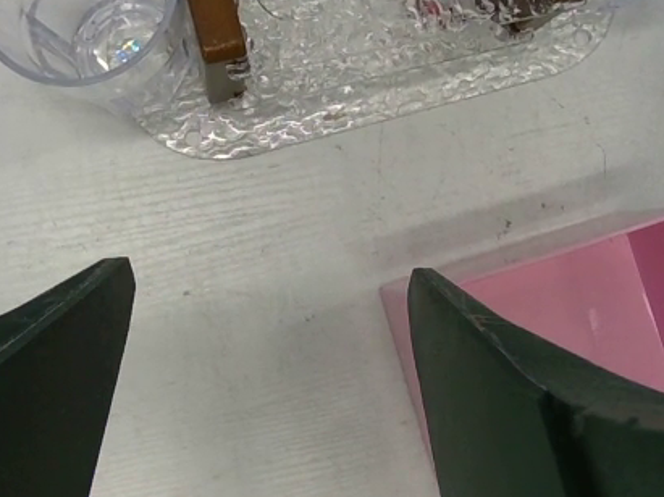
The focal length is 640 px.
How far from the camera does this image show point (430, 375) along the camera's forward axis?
0.421 feet

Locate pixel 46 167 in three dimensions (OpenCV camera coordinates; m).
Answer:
(-0.150, -0.043, 0.322)

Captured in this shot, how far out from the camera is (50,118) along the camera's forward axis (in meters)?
0.32

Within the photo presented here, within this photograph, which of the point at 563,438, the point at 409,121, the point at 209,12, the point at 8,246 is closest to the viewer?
the point at 563,438

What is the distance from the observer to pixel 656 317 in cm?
36.3

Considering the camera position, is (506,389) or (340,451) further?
(340,451)

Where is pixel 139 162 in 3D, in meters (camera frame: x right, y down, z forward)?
(-0.102, -0.046, 0.330)

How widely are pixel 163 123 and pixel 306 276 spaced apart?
11.2 centimetres

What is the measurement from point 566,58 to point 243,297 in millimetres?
229

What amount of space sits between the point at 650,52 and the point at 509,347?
0.35m

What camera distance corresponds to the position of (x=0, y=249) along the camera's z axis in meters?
0.32

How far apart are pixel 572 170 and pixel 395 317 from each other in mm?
133

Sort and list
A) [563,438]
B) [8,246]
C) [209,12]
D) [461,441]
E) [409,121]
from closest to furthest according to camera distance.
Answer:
[563,438] < [461,441] < [209,12] < [8,246] < [409,121]

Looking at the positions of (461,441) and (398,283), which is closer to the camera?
(461,441)

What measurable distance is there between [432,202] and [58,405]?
0.897 ft

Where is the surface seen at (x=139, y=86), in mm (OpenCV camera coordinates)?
(-88, -74, 282)

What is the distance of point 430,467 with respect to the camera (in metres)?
0.35

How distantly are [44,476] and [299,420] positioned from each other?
0.812 feet

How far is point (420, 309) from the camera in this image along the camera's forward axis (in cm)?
13.7

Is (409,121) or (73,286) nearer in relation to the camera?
(73,286)

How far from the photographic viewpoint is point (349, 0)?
0.34 metres

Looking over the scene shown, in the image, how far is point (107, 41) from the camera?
323 millimetres

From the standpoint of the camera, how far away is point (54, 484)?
0.343ft
